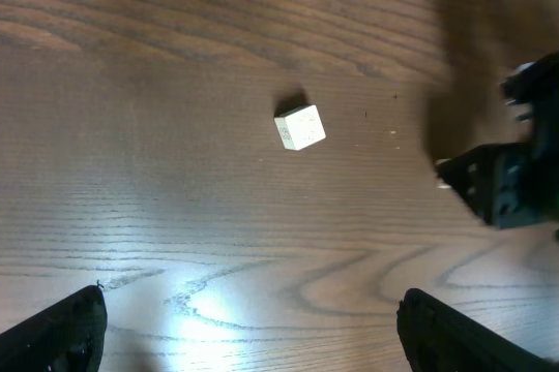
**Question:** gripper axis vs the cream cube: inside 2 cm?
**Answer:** Nope.

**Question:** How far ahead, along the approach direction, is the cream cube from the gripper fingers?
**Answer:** Roughly 20.5 cm.

